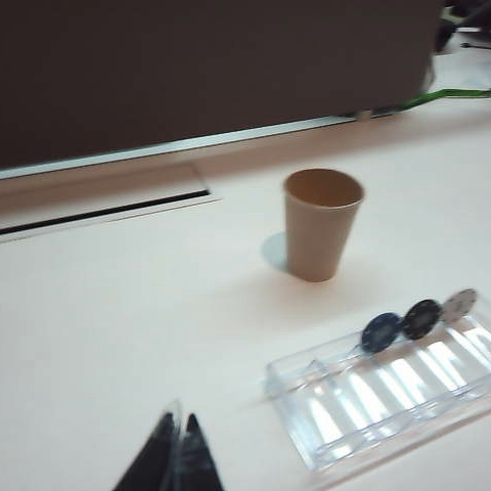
- Distance of the cup at <322, 196> from the lens? Roughly is fine. Write numbers in words.
- Forty-six centimetres
- The tray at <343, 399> sideways from the fingers: how far? Roughly is fine. Write numbers in words.
- Right ten centimetres
- Is the cup at <322, 196> right of the gripper or left of it?
- Right
- What is the forward (approach-axis) distance from the jaw tips to the tray? Roughly is fine. Write numbers in words.
- Nineteen centimetres
